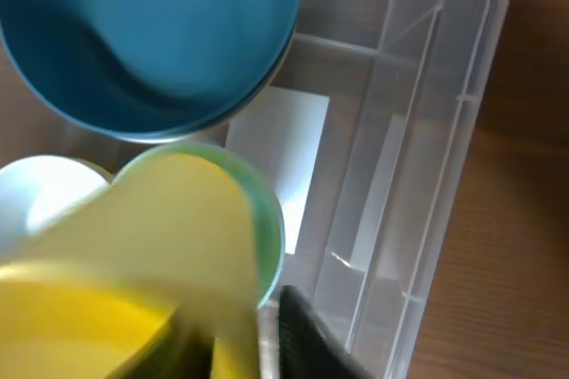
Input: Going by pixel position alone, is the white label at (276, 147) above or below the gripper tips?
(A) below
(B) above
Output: (B)
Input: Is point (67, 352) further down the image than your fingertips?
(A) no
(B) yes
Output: (B)
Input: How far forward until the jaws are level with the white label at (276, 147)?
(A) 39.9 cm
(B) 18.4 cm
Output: (B)
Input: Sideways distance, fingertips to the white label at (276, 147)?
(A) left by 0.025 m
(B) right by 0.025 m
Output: (B)
